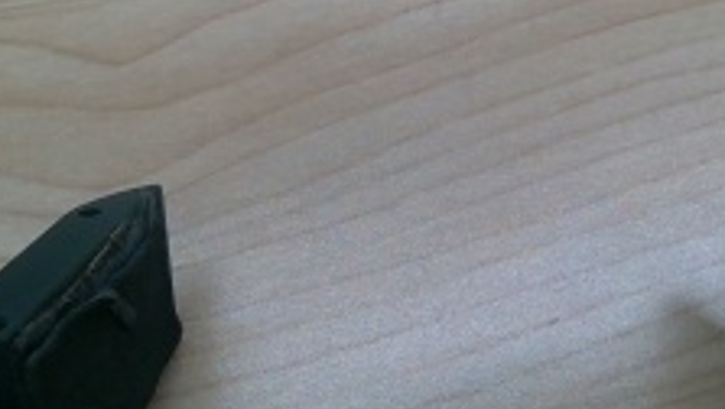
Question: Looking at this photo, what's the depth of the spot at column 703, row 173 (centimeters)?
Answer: About 11.1cm.

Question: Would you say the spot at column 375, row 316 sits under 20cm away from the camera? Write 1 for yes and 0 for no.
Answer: 1

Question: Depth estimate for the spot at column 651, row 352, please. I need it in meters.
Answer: About 0.098m.

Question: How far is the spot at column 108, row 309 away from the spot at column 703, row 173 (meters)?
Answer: About 0.091m.

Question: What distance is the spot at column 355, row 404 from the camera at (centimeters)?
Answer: About 9.6cm.

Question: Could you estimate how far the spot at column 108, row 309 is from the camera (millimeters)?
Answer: About 72mm.

